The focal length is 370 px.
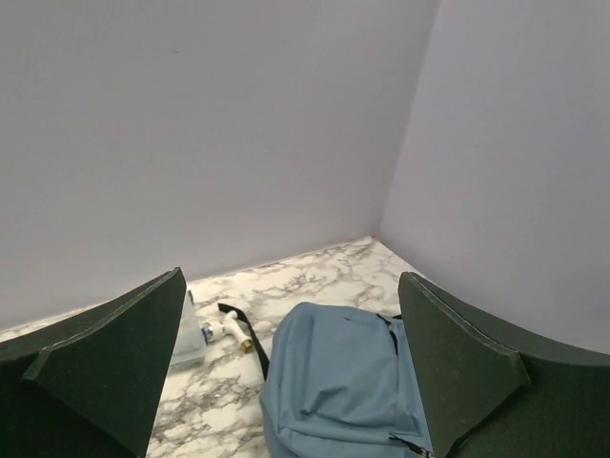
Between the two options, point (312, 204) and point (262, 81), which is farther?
point (312, 204)

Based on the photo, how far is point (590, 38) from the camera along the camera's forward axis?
666mm

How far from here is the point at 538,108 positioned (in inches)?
29.96

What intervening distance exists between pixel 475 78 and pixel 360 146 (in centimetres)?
30.7

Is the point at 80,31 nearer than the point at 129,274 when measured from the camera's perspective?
Yes

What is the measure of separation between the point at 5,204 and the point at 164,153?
26.5cm

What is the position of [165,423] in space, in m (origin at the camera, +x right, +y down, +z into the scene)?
(-0.225, 0.298, 0.583)

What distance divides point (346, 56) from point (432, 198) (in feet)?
1.455

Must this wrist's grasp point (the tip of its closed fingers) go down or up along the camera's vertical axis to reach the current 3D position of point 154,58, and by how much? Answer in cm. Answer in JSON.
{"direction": "up", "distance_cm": 30.7}

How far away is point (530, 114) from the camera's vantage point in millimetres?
777

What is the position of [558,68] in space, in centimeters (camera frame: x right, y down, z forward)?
(48.5, -32.1, 71.6)

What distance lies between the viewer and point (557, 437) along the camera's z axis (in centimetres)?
6.0

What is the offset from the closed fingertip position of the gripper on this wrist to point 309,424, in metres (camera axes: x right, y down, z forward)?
(0.008, 0.254, 0.384)

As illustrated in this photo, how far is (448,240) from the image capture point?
1.006 meters

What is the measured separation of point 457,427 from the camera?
0.309ft

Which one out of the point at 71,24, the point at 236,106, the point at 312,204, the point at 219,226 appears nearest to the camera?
the point at 71,24

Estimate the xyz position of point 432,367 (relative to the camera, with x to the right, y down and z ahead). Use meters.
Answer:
(0.038, 0.041, 0.112)

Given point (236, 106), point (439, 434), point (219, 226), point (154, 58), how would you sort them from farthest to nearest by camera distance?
point (219, 226)
point (236, 106)
point (154, 58)
point (439, 434)

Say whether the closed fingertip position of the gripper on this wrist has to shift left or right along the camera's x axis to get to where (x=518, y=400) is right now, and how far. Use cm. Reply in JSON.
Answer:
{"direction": "right", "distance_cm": 4.5}

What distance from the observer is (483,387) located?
0.080m

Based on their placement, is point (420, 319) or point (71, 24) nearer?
point (420, 319)

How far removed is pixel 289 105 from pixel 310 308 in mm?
427

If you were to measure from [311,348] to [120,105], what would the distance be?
519 millimetres

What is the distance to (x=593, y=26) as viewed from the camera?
0.659 metres

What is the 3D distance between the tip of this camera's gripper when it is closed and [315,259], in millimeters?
893

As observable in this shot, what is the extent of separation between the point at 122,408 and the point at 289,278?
0.852m

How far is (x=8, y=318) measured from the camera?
2.281 feet
